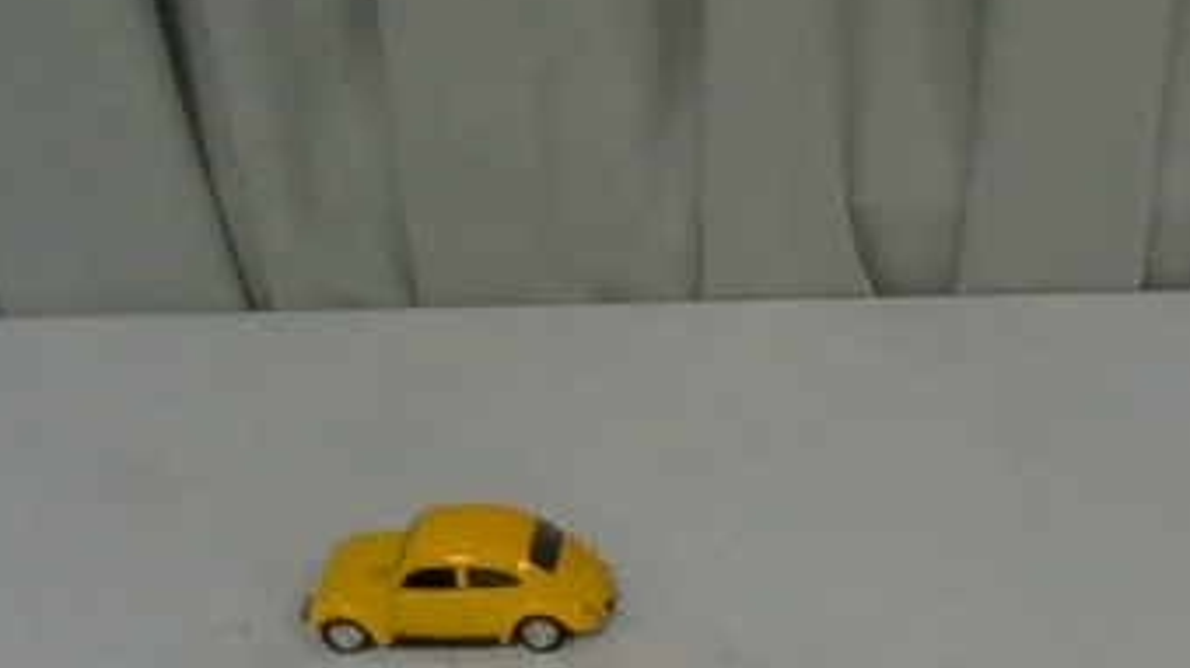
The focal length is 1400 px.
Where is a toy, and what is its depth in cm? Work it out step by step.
Position in the image: (481, 571)
Endpoints: (323, 578), (610, 578)
Span in pixels = 610 - 323 = 287 px
Actual span ≈ 9.7 cm
Depth = focal length · actual span / span in pixels = 1400 · 9.7 / 287 = 47.3 cm
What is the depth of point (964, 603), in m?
0.511
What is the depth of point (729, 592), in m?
0.514
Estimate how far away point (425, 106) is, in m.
0.605
